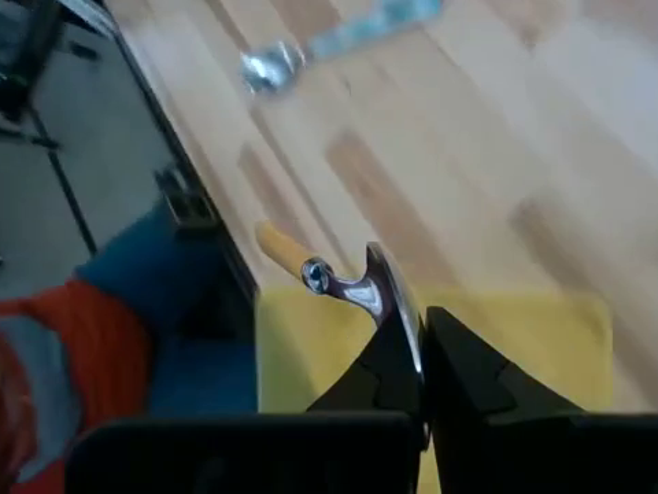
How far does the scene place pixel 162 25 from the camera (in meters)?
0.548

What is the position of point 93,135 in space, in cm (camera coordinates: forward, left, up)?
(225.9, 112.3, 53.7)

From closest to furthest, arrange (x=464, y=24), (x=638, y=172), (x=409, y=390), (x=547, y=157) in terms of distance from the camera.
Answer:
(x=409, y=390), (x=638, y=172), (x=547, y=157), (x=464, y=24)

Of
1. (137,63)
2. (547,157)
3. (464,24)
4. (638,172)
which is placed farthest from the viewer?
(137,63)

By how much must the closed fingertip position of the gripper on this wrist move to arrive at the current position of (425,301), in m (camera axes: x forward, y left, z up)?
(0.236, -0.054, -0.024)

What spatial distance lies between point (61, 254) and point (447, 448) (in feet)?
9.279

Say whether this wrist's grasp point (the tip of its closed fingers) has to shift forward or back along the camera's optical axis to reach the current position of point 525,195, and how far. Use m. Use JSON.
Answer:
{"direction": "forward", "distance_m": 0.186}

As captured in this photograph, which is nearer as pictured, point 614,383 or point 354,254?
point 614,383

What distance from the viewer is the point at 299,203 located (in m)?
0.423

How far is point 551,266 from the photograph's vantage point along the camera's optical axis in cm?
28.4

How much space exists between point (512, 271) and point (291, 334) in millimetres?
180

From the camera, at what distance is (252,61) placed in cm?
44.6

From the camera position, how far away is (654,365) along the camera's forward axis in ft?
0.814

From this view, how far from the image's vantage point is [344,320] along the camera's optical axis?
0.376 meters

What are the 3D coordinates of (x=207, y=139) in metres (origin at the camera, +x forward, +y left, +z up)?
(0.505, 0.132, 0.118)

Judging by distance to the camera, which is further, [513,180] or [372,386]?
[513,180]

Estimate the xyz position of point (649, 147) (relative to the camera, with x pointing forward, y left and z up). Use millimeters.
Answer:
(246, -193, 60)

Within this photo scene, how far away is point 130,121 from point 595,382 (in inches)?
85.79

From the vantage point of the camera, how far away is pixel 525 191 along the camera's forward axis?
293mm

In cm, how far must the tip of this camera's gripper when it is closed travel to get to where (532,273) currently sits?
21.9

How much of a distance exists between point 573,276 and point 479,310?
0.070 meters

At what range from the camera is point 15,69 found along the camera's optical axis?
749mm

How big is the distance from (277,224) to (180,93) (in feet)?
0.708

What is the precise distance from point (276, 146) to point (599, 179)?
11.34 inches

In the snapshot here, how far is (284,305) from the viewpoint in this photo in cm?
36.3

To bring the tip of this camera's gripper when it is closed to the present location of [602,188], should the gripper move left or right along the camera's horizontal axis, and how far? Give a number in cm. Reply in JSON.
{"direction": "right", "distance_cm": 15.1}
